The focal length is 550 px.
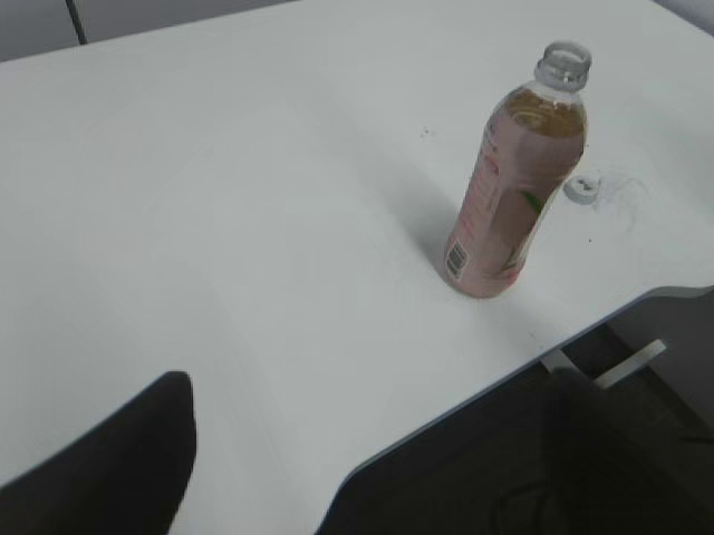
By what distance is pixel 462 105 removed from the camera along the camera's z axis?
624 mm

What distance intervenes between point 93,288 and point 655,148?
56.9 centimetres

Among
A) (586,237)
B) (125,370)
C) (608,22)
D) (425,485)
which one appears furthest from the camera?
(425,485)

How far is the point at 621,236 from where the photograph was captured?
512mm

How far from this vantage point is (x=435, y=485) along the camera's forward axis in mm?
1054

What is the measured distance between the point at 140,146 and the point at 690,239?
1.743ft

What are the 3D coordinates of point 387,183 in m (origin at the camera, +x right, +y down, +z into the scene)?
(0.030, -0.064, 0.536)

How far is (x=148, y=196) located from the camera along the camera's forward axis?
503mm

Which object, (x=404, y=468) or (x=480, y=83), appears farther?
(x=404, y=468)

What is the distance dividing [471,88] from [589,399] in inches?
23.42

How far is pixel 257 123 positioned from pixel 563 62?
1.144ft

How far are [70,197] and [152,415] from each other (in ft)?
1.52

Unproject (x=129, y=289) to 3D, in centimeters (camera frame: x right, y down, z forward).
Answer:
(-18.1, 3.2, 44.1)

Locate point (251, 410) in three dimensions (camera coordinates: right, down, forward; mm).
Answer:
(-74, 113, 386)

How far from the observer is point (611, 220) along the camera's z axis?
20.63 inches

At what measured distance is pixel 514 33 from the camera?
2.390ft

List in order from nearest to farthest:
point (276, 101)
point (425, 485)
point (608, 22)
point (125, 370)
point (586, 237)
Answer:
1. point (125, 370)
2. point (586, 237)
3. point (276, 101)
4. point (608, 22)
5. point (425, 485)

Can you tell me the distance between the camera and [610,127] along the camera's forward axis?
613 mm

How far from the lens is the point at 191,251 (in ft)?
1.53

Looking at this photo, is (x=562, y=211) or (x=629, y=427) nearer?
(x=629, y=427)

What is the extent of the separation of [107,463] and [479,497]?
3.590 feet

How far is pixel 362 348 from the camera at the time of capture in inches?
16.60

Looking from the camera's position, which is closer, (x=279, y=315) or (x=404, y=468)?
(x=279, y=315)
